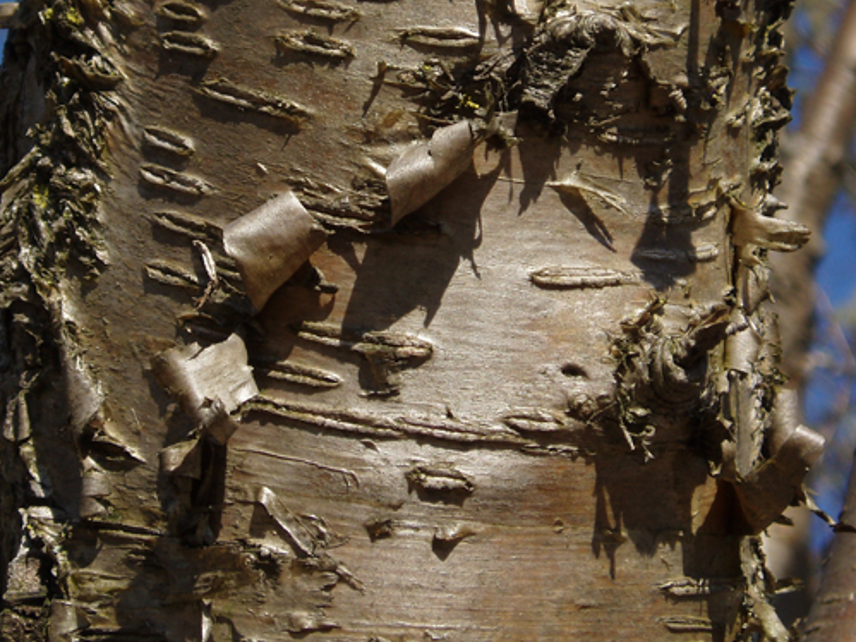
What's the flaking bark piece at 271,244's width in centimetres?
2.1 cm
From this vantage point, how far off is the flaking bark piece at 271,244 in centimetres?
36.5 cm
